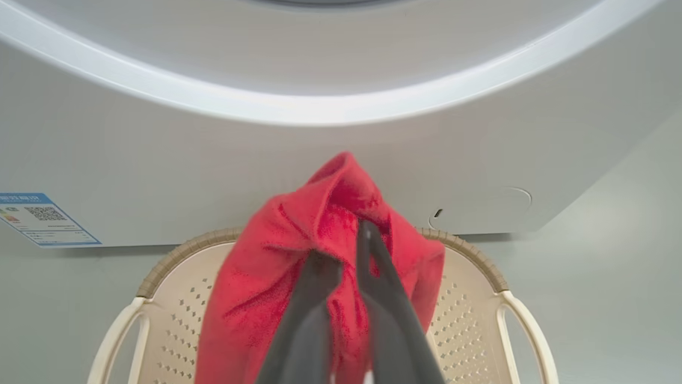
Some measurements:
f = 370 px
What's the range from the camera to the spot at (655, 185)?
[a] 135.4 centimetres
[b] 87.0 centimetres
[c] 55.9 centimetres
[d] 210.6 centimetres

[c]

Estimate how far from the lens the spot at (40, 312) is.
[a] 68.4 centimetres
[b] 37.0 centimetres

[b]

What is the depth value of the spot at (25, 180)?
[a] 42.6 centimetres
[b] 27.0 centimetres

[b]

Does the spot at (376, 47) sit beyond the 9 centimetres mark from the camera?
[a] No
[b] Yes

[b]

